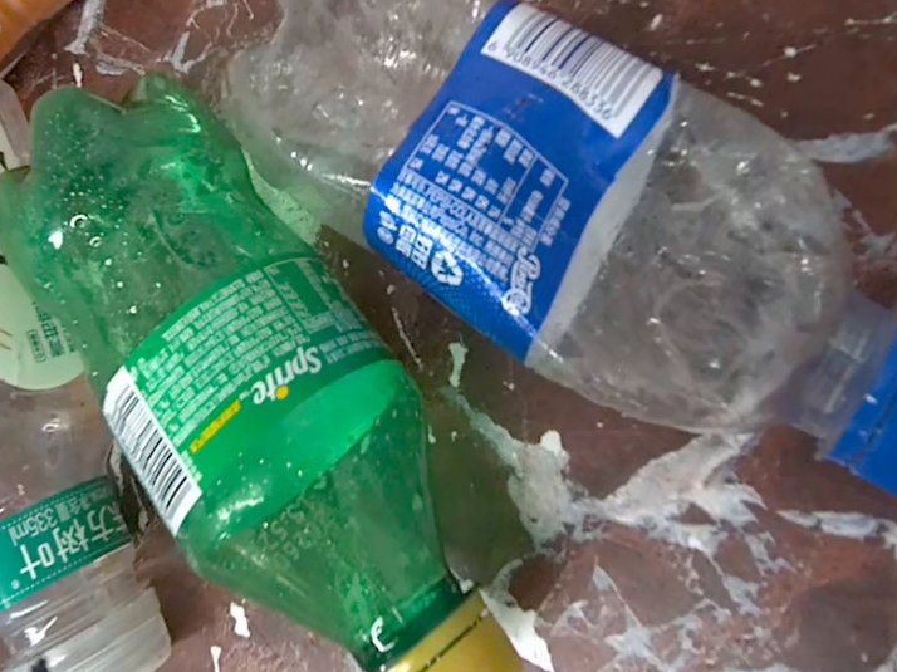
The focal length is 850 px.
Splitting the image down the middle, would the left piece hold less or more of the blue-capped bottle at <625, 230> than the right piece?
less
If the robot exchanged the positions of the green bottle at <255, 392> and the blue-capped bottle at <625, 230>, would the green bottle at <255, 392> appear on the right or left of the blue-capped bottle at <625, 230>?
right
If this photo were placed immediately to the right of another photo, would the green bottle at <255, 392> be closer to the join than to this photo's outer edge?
yes
